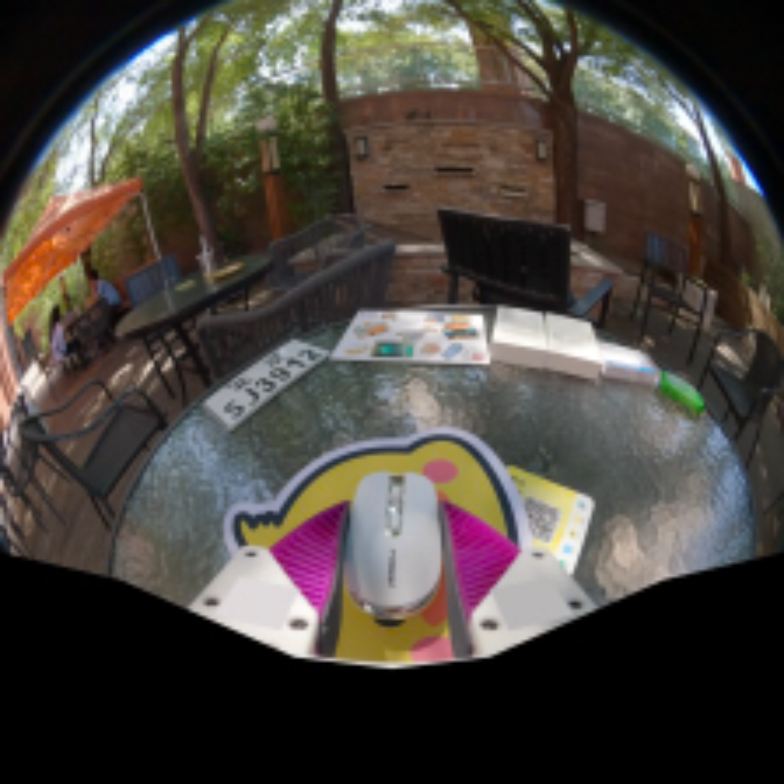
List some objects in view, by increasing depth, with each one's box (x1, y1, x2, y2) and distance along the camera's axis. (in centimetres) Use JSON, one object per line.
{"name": "yellow QR code card", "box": [508, 466, 595, 574], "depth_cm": 20.5}
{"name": "dark patio table", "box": [108, 360, 756, 606], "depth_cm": 23.8}
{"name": "yellow cartoon mat", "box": [224, 427, 532, 662], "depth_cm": 25.1}
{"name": "white license plate", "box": [203, 340, 329, 430], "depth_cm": 37.0}
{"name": "black metal chair", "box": [196, 242, 396, 378], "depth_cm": 68.9}
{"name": "dark patio table", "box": [116, 252, 270, 385], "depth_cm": 79.2}
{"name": "black metal chair", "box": [438, 206, 612, 326], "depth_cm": 81.1}
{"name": "black metal chair", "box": [270, 214, 364, 294], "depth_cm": 201.9}

